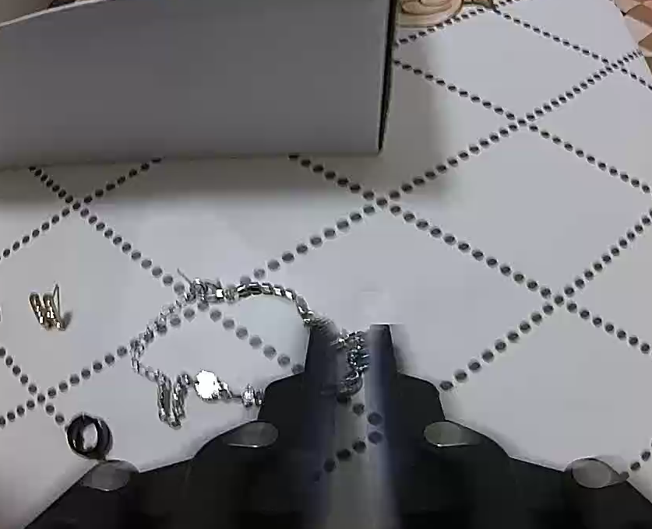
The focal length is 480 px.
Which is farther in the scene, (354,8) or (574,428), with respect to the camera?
(574,428)

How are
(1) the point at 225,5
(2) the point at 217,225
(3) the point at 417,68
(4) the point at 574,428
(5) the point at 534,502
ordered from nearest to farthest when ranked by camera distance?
(5) the point at 534,502, (1) the point at 225,5, (4) the point at 574,428, (2) the point at 217,225, (3) the point at 417,68

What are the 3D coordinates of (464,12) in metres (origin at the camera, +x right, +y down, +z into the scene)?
(0.061, -0.111, 0.185)

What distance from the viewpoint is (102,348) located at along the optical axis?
136 mm

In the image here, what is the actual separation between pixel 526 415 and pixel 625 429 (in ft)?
0.11

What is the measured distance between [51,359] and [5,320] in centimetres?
2.6

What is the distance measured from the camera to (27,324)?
14.0cm

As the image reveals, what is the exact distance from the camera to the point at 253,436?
85 mm

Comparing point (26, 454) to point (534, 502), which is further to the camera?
point (26, 454)

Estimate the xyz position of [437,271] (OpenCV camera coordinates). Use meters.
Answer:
(0.033, 0.002, 0.141)

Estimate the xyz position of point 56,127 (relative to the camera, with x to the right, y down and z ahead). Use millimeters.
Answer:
(-93, -45, 141)

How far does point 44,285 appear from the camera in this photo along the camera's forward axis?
14.5 cm

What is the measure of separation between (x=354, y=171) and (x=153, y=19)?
0.264 ft

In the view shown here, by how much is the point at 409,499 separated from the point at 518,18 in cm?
20.0

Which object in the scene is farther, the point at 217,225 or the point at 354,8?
the point at 217,225

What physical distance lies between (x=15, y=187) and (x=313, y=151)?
0.12 m

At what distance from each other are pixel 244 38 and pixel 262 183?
0.06m

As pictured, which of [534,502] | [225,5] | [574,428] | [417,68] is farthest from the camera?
[417,68]

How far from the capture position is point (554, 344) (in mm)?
130

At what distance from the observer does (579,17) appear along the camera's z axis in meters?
0.18

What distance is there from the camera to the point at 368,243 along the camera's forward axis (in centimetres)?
14.5

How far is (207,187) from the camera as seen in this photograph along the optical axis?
156 millimetres

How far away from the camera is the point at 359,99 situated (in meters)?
0.13
